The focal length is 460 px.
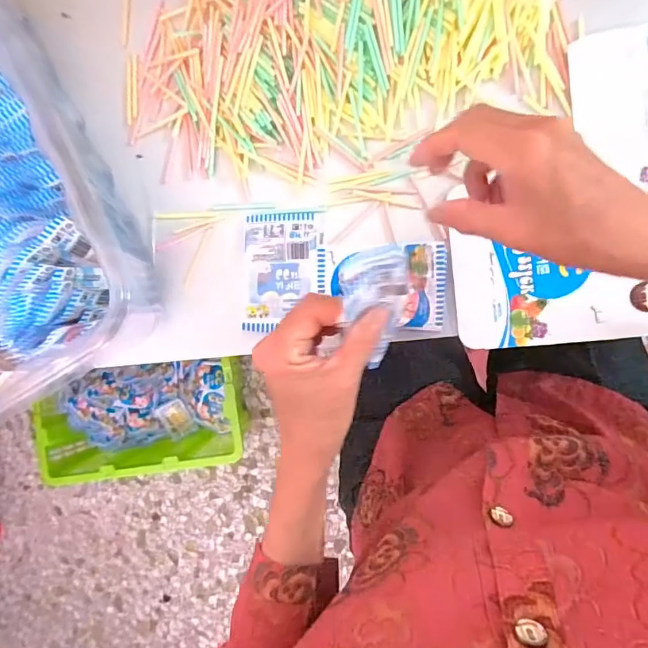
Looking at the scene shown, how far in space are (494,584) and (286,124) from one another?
1.236ft

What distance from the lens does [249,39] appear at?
1.307ft

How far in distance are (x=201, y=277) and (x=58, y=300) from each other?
13.0 centimetres

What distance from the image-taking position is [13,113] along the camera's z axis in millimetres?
364

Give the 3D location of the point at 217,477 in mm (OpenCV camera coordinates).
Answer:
(-258, 372, 1105)

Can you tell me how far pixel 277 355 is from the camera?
28.5 centimetres

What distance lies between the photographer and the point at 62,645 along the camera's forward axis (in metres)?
1.139

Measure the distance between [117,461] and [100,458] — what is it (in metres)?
0.171

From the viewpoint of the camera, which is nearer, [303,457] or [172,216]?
[303,457]

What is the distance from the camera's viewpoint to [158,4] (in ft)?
1.439

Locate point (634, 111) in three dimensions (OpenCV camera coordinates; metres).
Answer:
(0.243, -0.166, 0.357)

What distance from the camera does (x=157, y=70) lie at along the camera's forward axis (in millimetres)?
436

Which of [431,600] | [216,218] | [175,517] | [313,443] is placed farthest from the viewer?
[175,517]

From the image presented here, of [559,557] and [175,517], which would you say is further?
[175,517]

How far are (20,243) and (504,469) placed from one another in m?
0.383

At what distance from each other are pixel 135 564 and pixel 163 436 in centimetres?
35.1

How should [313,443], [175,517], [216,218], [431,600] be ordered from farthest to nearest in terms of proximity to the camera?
[175,517] → [216,218] → [313,443] → [431,600]

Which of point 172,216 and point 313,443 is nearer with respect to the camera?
point 313,443

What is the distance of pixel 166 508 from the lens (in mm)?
1118

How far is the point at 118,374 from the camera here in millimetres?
1038

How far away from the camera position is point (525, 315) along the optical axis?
37.3 centimetres

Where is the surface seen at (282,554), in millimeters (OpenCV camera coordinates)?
(-29, 159, 315)

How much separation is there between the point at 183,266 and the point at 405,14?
288mm
